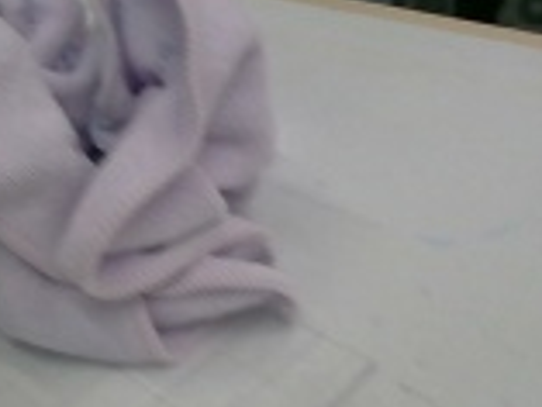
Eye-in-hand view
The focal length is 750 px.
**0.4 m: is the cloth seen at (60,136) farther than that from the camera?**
Nope.

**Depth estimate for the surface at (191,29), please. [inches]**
8.8 in.

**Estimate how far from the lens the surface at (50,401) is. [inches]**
8.1 in.

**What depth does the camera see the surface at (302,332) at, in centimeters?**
22.7 cm.

